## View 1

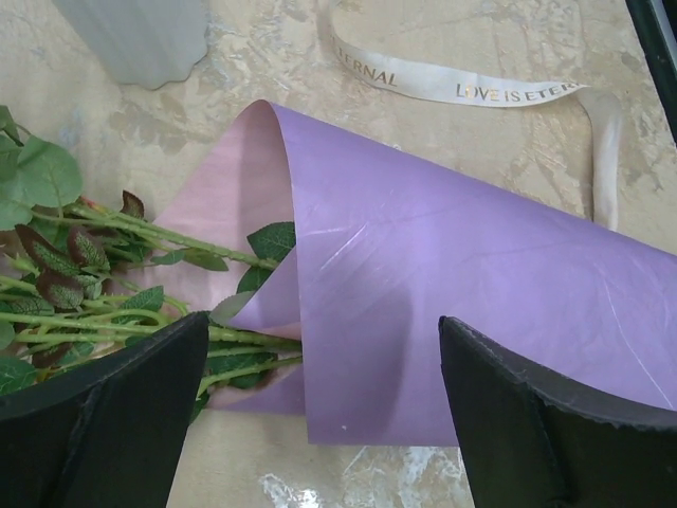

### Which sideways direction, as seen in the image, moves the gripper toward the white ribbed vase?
left

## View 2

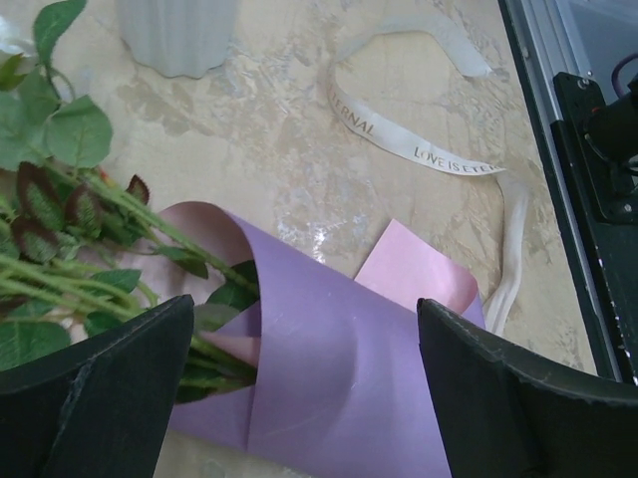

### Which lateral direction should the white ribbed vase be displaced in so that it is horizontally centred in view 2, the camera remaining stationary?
right

